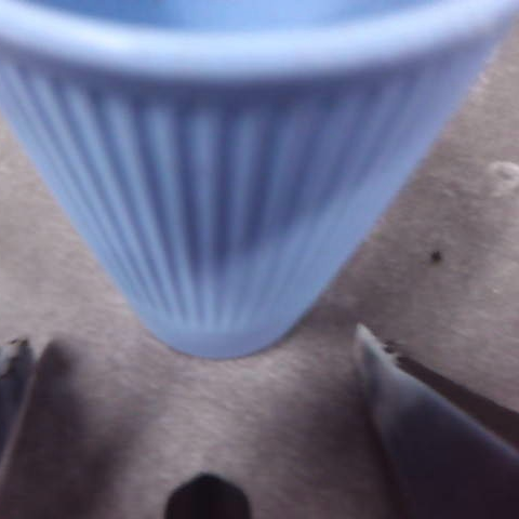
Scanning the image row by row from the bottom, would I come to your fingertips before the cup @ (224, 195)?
yes
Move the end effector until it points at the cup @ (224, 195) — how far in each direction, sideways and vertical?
0.3 cm to the right; 6.0 cm up
